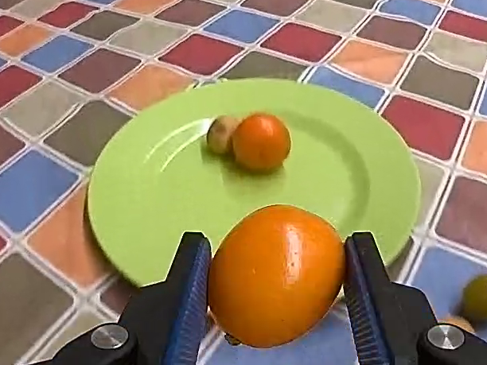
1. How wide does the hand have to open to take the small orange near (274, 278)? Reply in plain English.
The small orange near (274, 278): about 0.031 metres.
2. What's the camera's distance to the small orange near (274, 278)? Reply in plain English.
About 0.109 metres from the camera.
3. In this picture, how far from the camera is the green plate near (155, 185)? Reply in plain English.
Around 0.329 metres.
